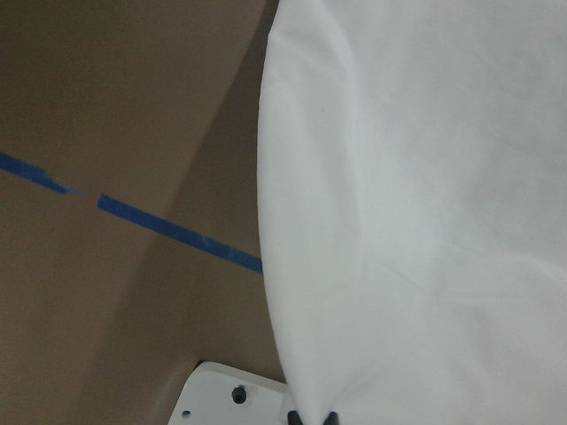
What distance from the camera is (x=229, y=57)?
0.28m

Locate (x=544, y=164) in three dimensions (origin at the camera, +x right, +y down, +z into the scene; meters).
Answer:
(0.196, -0.038, 0.310)

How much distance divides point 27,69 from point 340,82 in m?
0.20

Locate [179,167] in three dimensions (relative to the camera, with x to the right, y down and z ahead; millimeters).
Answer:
(-72, -33, 285)

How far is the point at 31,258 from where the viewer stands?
281 millimetres

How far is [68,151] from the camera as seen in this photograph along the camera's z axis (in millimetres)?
275

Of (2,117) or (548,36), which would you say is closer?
(2,117)

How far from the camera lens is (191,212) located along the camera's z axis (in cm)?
29.2

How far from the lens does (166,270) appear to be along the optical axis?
298mm

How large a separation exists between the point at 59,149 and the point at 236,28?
14.2 centimetres

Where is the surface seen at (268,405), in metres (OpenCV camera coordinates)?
(-0.012, 0.147, 0.318)

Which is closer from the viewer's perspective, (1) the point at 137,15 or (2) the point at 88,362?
(1) the point at 137,15

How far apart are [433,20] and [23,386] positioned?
0.39 metres

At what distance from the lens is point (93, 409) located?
30.8 cm

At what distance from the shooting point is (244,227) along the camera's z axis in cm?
29.9

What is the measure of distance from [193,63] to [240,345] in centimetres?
20.6

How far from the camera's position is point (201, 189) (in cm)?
29.0

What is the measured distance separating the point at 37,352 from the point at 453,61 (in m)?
0.36

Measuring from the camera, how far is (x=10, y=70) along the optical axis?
0.26 metres

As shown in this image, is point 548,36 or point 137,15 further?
point 548,36

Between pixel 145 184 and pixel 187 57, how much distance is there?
0.09 meters
